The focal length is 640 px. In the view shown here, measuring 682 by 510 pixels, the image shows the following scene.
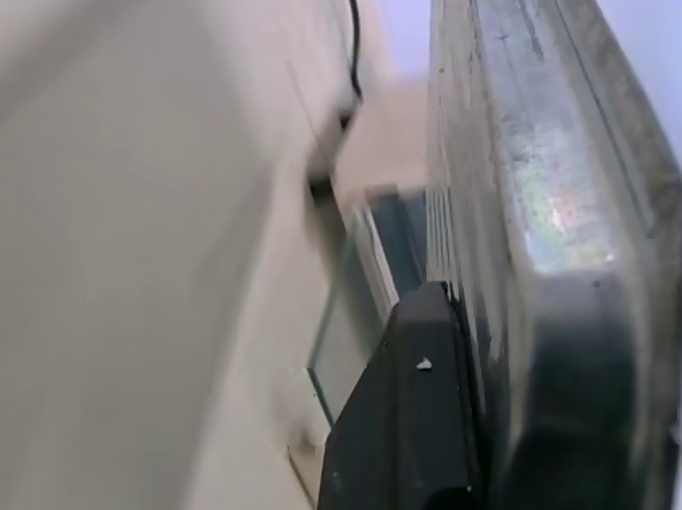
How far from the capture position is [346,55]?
0.544m

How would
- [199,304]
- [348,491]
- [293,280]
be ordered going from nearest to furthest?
[348,491] → [199,304] → [293,280]

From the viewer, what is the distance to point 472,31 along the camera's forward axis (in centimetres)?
7.7

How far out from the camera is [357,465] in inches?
2.58

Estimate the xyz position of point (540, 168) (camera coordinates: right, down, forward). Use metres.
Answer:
(0.019, -0.008, 0.059)

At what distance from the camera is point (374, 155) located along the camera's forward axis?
0.388m

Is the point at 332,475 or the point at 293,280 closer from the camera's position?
the point at 332,475

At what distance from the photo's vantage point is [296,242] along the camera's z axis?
13.76 inches

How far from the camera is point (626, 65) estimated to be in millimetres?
62

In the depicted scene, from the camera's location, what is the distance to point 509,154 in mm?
61

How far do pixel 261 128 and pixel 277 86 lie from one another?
0.045 meters

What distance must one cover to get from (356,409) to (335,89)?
44.4cm

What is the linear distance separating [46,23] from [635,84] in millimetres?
169

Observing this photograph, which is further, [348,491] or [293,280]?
[293,280]

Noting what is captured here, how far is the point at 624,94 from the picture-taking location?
6.0cm

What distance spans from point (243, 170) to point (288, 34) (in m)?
0.142

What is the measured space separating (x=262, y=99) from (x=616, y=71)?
0.286 meters

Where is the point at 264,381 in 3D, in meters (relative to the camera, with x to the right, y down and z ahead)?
(-0.032, 0.054, 0.276)

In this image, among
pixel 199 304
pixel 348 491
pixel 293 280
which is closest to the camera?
pixel 348 491

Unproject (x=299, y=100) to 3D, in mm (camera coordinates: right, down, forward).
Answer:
(-25, -96, 396)

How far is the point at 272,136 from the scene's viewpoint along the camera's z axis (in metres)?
0.340
